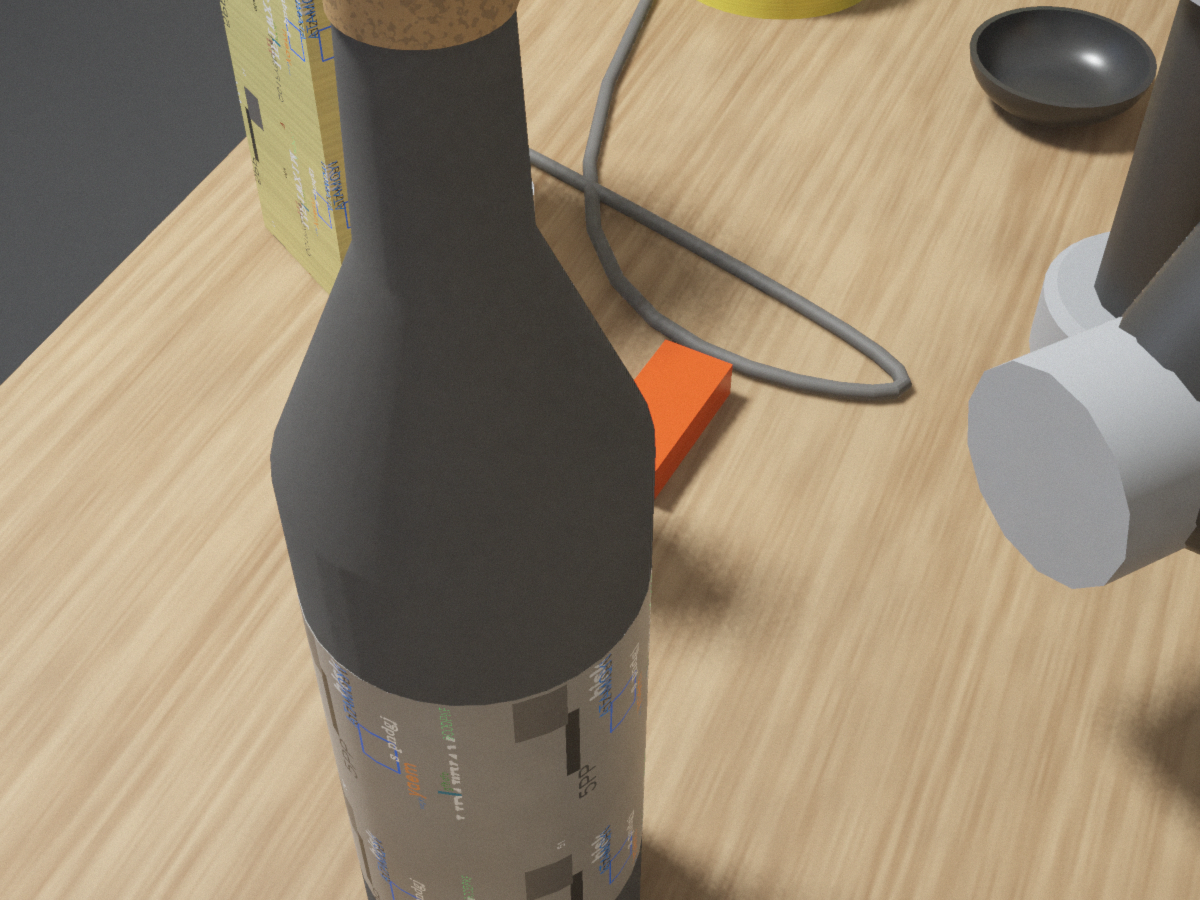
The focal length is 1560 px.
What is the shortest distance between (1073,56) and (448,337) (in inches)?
21.57

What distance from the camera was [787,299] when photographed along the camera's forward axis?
611 mm

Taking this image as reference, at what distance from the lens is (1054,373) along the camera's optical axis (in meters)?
0.389

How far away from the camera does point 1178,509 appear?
38.8 centimetres

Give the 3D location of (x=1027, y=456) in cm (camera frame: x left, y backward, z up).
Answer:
(-11.3, -41.1, -0.2)

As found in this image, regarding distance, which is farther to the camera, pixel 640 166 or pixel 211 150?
pixel 211 150

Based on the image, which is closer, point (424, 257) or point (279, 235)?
point (424, 257)

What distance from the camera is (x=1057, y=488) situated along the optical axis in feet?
1.324

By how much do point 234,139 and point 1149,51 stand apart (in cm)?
140.1

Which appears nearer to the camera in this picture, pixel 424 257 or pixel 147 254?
pixel 424 257

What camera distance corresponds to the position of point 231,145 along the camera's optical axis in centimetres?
189.1

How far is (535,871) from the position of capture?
1.184 feet

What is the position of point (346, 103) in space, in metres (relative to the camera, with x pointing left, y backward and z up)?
(0.039, -0.242, 0.054)

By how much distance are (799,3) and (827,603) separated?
359 mm

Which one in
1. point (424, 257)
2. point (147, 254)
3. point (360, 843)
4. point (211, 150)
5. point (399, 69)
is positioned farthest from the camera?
point (211, 150)

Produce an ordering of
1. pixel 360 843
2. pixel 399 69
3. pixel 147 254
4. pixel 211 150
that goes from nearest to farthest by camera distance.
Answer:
pixel 399 69, pixel 360 843, pixel 147 254, pixel 211 150

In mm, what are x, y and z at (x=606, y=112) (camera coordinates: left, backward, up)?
(-3, -698, 151)

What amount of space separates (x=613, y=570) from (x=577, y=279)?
34.0 centimetres

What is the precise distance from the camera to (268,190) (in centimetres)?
62.4

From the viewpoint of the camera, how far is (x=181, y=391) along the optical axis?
58.3 centimetres

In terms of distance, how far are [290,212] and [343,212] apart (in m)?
0.046

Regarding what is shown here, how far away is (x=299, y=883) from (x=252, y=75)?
0.298m

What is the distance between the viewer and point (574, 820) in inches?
13.89
